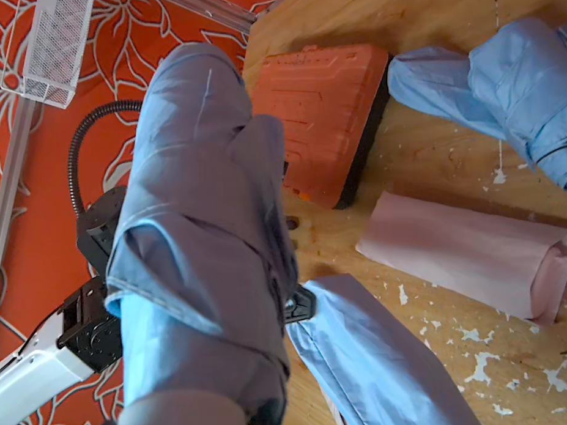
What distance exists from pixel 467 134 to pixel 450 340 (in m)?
0.187

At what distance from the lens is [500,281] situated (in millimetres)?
366

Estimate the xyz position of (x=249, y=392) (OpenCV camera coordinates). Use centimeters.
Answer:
(-0.8, 3.5, 8.8)

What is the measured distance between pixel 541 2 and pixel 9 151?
758mm

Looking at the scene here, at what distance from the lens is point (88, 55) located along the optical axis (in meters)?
0.762

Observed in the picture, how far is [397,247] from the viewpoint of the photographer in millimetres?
446

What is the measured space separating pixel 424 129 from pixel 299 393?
13.55 inches

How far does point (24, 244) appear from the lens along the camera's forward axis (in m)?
0.692

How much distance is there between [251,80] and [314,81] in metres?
0.320

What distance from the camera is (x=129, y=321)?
9.7cm

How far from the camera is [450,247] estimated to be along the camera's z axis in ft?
1.311

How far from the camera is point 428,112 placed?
47.0 cm

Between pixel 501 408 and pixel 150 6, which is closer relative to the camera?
pixel 501 408

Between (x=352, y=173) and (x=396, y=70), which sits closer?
(x=396, y=70)

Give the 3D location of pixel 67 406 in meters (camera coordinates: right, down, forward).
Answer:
(-0.430, 0.363, 0.748)

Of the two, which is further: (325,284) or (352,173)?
(352,173)

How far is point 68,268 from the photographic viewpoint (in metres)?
0.742
